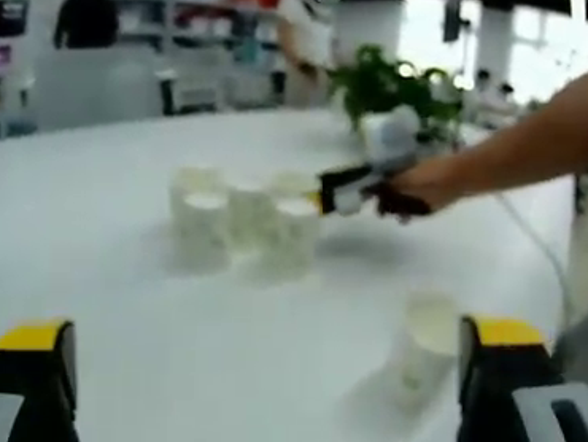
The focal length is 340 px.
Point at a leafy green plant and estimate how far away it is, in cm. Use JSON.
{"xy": [374, 83], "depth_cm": 80.4}
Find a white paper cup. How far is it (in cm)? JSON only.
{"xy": [201, 240], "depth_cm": 37.8}
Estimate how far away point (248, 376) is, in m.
0.255
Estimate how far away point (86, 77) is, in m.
0.988
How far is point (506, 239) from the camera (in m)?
0.495
